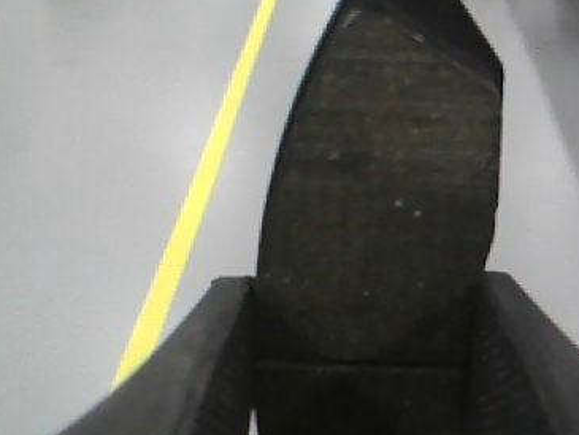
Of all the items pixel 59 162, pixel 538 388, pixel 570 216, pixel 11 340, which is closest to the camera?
pixel 538 388

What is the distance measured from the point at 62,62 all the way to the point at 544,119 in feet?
5.239

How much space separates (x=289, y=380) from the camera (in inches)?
5.02

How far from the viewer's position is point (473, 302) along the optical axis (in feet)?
0.397

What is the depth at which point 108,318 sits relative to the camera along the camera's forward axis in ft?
5.421

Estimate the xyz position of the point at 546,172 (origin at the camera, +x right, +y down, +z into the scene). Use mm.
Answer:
(706, -121, 2107)

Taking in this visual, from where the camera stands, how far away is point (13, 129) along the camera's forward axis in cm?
231.8

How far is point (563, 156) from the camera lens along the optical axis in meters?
2.170

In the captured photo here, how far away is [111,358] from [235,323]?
1514 mm

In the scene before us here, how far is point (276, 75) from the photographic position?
100.70 inches

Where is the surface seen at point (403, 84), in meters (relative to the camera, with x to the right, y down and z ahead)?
(0.017, -0.020, 0.116)

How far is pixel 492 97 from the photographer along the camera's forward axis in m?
0.117

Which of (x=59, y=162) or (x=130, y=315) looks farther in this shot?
(x=59, y=162)

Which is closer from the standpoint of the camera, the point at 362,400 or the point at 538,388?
the point at 538,388

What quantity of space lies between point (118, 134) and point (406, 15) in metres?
2.223

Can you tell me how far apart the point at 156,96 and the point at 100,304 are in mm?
948

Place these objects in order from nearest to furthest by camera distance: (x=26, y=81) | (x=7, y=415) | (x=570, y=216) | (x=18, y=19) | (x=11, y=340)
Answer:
(x=7, y=415)
(x=11, y=340)
(x=570, y=216)
(x=26, y=81)
(x=18, y=19)

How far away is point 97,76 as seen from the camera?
2587mm

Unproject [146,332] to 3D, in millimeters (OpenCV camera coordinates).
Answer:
(-277, 223, 1610)

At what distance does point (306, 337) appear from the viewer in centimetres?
12.4

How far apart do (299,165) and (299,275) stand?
17 millimetres

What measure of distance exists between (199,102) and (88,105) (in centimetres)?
33.0

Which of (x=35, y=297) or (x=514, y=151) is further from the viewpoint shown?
(x=514, y=151)
